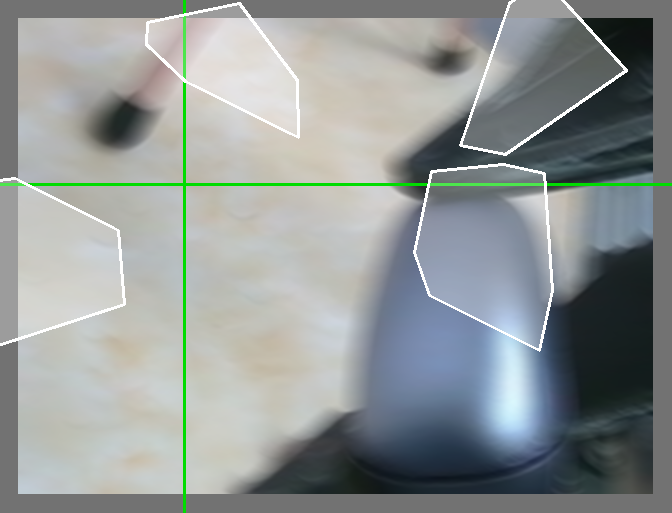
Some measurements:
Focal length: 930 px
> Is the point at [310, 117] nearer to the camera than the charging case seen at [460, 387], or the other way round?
charging case seen at [460, 387]
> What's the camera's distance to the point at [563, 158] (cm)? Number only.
13.7
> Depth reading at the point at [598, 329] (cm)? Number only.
17.7
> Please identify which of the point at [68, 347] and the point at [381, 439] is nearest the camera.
point at [381, 439]
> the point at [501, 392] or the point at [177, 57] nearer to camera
point at [501, 392]
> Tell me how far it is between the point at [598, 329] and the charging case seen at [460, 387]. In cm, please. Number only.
7.5
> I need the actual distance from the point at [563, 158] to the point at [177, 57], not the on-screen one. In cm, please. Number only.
38.3
